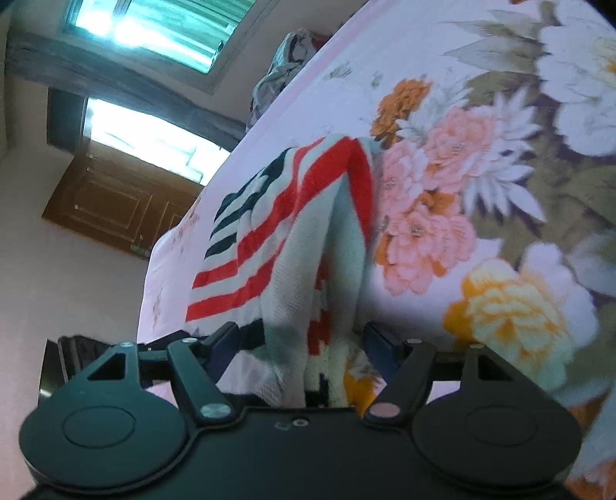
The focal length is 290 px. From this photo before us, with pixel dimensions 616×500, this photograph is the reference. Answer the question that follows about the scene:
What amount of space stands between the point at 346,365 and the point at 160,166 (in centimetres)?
289.7

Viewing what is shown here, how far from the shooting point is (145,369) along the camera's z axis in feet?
0.254

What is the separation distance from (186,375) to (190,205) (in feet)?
8.925

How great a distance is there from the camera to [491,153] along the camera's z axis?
4.34 inches

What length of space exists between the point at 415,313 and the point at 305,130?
25.1cm

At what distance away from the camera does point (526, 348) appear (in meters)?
0.078

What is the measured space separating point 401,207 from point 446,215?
3.2 cm

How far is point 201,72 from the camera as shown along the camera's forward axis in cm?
155.4

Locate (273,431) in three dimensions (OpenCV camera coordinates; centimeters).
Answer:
(-0.6, 3.4, 5.1)

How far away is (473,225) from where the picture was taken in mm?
113

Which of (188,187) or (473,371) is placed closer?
(473,371)

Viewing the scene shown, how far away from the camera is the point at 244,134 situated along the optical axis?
1.855 metres

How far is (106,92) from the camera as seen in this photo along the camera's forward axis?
134.8 cm

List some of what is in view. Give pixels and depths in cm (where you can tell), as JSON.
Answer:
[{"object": "bed", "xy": [442, 69], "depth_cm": 14.8}, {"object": "window", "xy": [153, 23]}, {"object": "brown door", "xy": [119, 207], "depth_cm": 210.8}]

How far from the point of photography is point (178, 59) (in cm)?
145.4

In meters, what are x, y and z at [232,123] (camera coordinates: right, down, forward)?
(-0.497, -0.996, 1.831)

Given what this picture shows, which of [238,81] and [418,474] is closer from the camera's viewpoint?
[418,474]

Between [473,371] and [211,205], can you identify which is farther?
[211,205]
